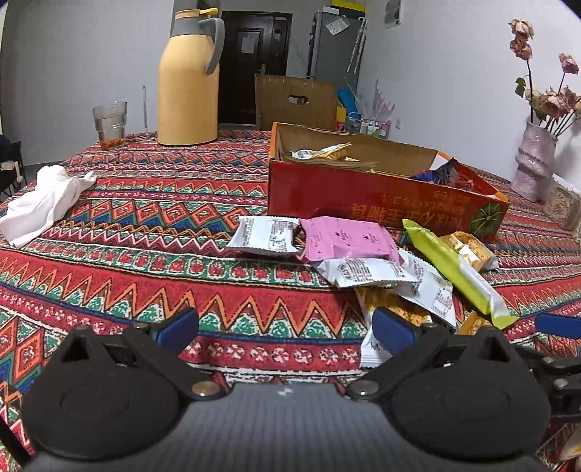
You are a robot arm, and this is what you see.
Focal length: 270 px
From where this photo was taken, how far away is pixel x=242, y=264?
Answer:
approximately 22.7 centimeters
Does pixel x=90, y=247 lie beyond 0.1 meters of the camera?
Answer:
yes
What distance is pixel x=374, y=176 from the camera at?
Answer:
approximately 25.4 centimeters
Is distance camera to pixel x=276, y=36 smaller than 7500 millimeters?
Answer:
yes
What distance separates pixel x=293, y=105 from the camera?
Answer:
approximately 108.2 centimeters
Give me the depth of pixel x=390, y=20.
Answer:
approximately 164.4 centimeters
